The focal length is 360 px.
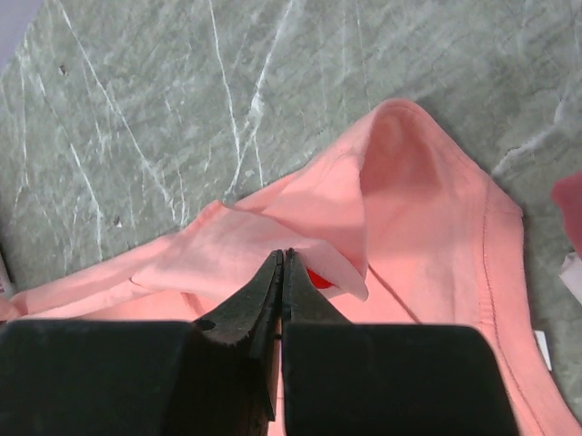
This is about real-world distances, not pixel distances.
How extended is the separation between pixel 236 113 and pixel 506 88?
0.20m

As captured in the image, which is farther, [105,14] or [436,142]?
[105,14]

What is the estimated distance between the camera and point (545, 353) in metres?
0.20

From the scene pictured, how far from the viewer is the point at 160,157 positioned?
1.168ft

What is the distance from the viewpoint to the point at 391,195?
0.23 metres

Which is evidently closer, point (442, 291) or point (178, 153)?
point (442, 291)

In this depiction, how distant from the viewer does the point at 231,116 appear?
11.89 inches

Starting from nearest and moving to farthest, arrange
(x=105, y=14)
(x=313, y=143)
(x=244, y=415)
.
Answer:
(x=244, y=415), (x=313, y=143), (x=105, y=14)

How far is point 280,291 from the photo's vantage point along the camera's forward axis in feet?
0.34

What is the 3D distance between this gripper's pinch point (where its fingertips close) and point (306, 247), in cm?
2.3

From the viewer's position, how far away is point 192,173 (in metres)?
0.34

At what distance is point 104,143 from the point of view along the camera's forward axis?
40.2cm

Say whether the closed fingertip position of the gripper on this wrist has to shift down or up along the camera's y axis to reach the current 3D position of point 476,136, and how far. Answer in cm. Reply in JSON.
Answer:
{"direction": "up", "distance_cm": 6.5}

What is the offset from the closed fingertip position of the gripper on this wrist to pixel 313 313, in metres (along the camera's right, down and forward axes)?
(0.009, 0.005, -0.065)

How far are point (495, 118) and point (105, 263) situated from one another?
0.42 meters

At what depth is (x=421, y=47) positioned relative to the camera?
8.58 inches

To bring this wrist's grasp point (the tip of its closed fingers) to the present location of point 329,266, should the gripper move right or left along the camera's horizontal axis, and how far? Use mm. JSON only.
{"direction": "right", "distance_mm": 20}

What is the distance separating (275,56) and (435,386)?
27.9 cm

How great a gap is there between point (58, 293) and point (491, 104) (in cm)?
54.1

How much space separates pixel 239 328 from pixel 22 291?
67.7cm

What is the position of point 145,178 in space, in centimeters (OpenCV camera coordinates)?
(-15.9, -3.9, 37.2)

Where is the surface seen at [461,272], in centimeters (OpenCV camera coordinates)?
(10.1, 3.5, 22.1)

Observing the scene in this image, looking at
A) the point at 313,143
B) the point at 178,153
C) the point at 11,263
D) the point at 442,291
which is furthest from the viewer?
the point at 11,263

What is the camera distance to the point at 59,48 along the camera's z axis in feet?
1.39

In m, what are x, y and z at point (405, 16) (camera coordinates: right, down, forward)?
(0.066, -0.124, 0.220)

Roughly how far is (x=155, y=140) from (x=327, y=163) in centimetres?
20.1
